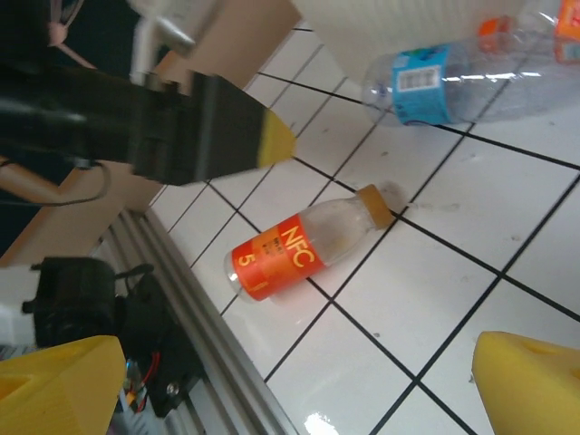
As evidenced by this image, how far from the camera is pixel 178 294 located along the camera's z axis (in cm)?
46.0

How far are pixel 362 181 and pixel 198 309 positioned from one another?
0.790 ft

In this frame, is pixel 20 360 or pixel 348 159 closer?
pixel 20 360

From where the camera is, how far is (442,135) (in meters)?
0.35

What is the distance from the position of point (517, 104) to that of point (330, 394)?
0.30 metres

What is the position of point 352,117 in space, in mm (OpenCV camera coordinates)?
(75, -126, 432)

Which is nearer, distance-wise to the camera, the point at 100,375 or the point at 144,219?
the point at 100,375

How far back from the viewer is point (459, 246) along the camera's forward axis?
288 millimetres

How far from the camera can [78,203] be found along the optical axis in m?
0.63

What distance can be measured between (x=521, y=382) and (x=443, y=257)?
230 mm

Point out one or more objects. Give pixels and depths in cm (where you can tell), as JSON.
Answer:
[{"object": "clear blue-label bottle", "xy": [435, 82]}, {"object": "metal rail", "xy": [195, 290], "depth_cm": 44.5}]

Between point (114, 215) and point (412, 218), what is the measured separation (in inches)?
22.08

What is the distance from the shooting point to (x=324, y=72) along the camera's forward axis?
509 millimetres

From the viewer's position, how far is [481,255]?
0.28m

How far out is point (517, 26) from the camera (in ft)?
1.04

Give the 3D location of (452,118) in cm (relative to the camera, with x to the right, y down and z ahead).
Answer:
(14.6, -9.3, 32.0)

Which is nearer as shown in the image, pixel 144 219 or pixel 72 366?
pixel 72 366

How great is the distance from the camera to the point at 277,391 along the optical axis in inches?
12.60
